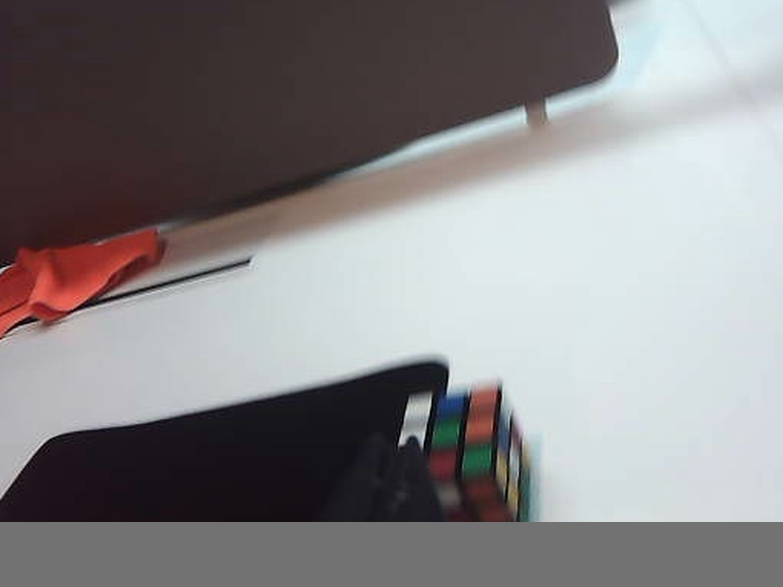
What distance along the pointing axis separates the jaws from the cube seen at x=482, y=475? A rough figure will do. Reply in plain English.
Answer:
6 in ahead.
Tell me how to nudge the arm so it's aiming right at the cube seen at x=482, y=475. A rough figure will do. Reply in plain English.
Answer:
Move the gripper 1 in right and 8 in down.
